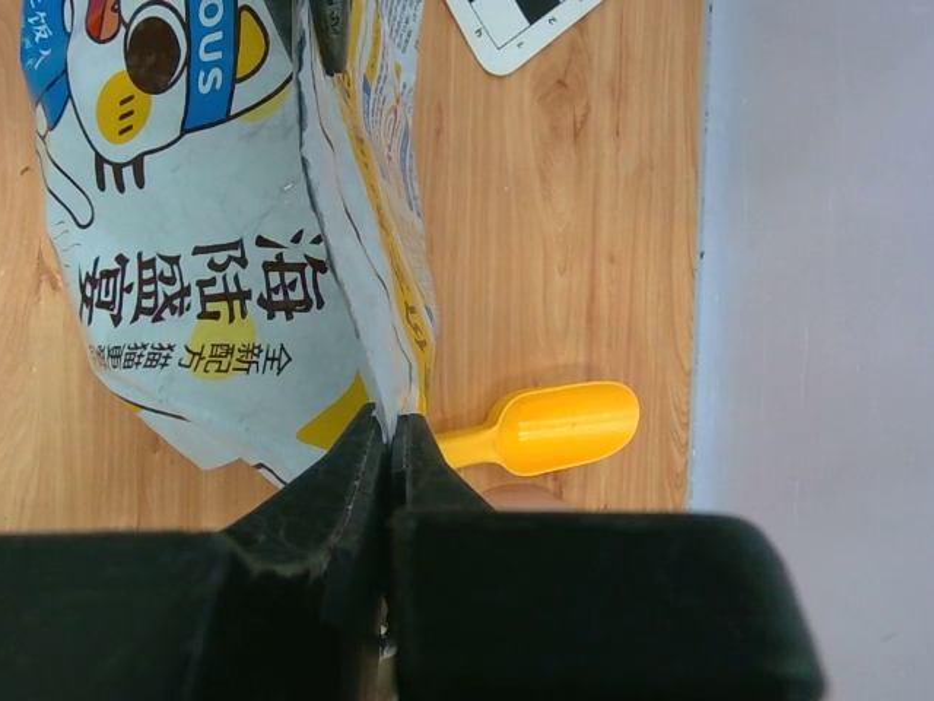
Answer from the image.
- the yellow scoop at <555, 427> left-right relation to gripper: Right
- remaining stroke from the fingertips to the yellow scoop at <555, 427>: 15.5cm
